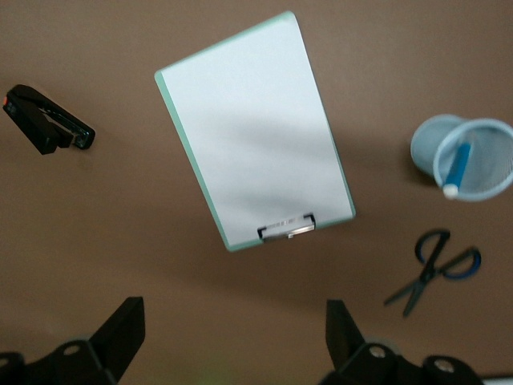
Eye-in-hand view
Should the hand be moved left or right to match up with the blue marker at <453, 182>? Right.
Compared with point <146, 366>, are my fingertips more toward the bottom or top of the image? Top.
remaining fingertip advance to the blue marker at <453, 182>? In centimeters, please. 18.4 cm.
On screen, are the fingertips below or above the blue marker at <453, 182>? Below.
